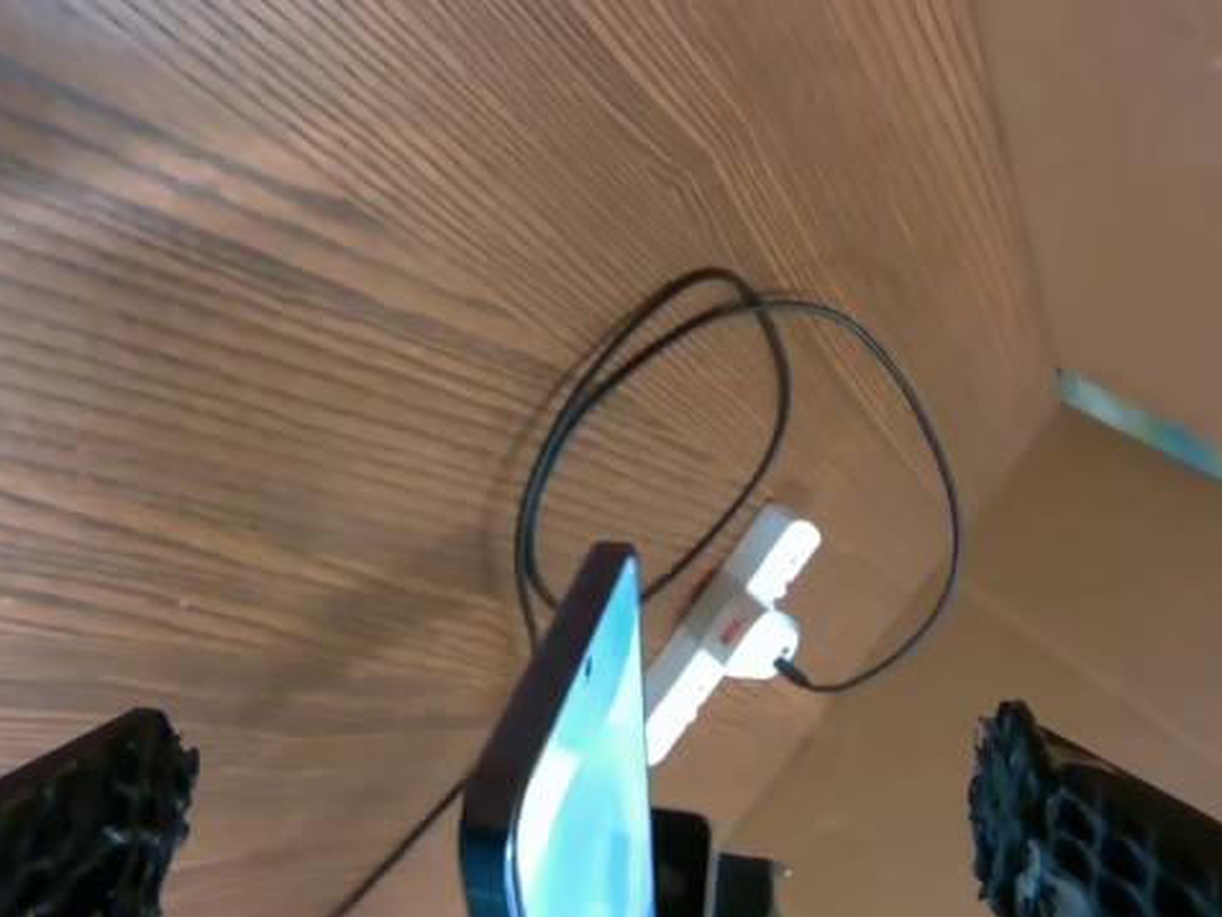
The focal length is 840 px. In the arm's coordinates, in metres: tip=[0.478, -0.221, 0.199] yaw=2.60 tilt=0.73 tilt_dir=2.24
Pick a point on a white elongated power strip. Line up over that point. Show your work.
White elongated power strip: at (733, 636)
Where the gripper would land: (90, 203)
Gap right in the image ~ 0.249 m
Gap up in the image ~ -0.325 m
Image right, in the arm's axes = (cos(yaw), sin(yaw)) = (cos(2.60), sin(2.60)) = (-0.857, 0.516)
Image up, in the arm's axes = (-sin(yaw), cos(yaw)) = (-0.516, -0.857)
Move = gap right * image right + gap up * image up = 0.249 * (-0.857, 0.516) + (-0.325) * (-0.516, -0.857) = (-0.046, 0.407) m
New position = tip + move = (0.478, -0.221) + (-0.046, 0.407) = (0.432, 0.186) m
Length of the move = sqrt((-0.046)**2 + 0.407**2) = 0.410 m
Lined up before the move (within 0.02 m)? 0.410 >= 0.02, so no
